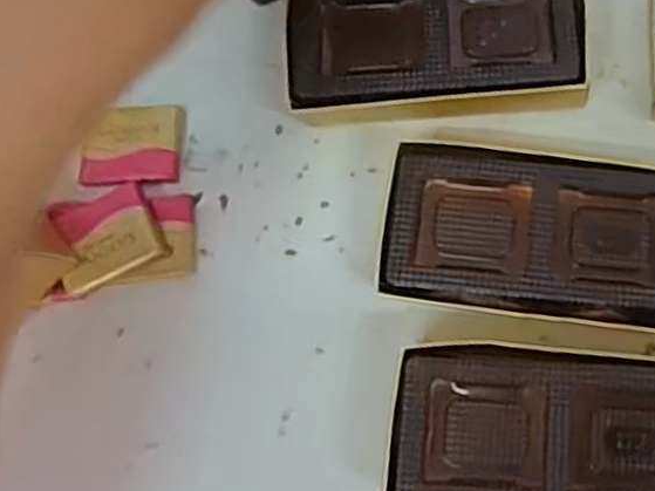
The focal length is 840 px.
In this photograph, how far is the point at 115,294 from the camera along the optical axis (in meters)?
0.361

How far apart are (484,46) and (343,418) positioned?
153 mm

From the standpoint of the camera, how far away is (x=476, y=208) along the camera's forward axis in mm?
306

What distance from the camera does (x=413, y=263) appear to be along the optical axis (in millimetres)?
308

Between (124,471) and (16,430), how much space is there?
0.046 metres

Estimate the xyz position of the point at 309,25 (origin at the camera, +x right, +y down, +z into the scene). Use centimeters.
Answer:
(-0.6, -8.6, 32.7)

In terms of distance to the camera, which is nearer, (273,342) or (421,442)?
(421,442)

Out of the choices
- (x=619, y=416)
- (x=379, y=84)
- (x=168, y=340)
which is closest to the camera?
(x=619, y=416)

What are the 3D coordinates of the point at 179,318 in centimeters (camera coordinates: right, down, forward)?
(-5.4, 2.7, 35.6)

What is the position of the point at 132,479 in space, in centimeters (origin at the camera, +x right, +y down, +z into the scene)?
(-6.8, 8.6, 35.2)

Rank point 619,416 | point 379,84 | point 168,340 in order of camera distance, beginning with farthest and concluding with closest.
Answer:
point 168,340 → point 379,84 → point 619,416

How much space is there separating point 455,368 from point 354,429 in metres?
0.056

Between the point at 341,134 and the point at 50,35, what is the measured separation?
0.166 m

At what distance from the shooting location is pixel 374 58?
0.324m

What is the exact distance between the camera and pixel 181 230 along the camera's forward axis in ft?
1.173

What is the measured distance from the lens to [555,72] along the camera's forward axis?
0.986 ft

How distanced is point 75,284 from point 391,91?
0.471ft

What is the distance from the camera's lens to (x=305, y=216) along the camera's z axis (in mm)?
350

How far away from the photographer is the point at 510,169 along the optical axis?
30.3cm

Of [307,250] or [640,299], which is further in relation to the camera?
[307,250]

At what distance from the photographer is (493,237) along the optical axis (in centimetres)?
30.4

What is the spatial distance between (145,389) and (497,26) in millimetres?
196

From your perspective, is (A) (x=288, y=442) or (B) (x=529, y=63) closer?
(B) (x=529, y=63)
